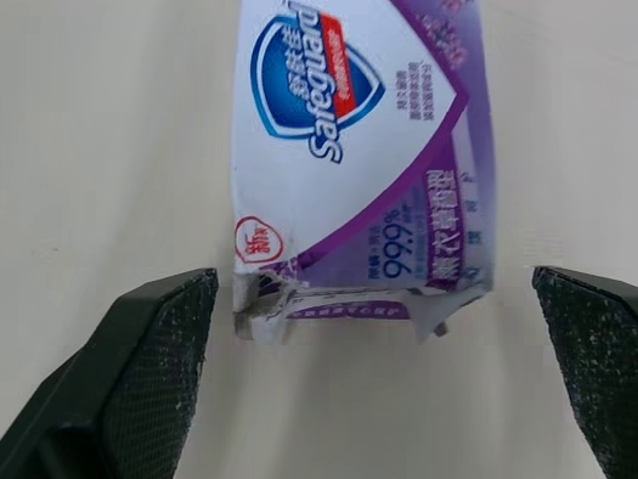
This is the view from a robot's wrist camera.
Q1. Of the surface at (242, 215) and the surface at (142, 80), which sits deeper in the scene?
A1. The surface at (142, 80).

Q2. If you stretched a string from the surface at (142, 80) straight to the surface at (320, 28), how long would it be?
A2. Roughly 0.05 m.

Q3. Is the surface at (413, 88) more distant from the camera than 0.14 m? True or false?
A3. False.

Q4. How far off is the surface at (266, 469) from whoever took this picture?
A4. Roughly 0.10 m.

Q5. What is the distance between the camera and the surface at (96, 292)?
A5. Roughly 0.11 m.

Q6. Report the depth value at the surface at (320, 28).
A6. Roughly 0.11 m.

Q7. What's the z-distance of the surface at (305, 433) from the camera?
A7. Roughly 0.10 m.

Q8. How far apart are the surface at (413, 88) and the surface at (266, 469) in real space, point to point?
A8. Roughly 0.09 m.

